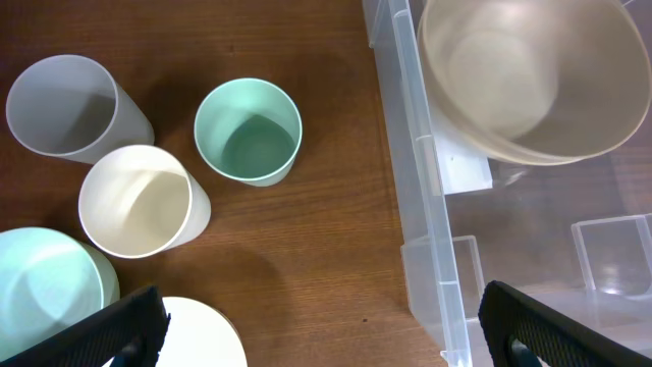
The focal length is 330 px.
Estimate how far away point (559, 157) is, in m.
0.254
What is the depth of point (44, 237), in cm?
26.4
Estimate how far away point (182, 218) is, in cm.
30.3
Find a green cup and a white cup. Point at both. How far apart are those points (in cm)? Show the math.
Green cup: pixel (248, 120), depth ~ 29.9 cm
White cup: pixel (144, 199), depth ~ 28.9 cm
Gap in the image plane ~ 11.4 cm
Depth gap = 29.9 - 28.9 = 1.0 cm
Total distance = sqrt(gap in the image plane**2 + depth gap**2) = sqrt(11.4**2 + 1.0**2) = 11.4 cm
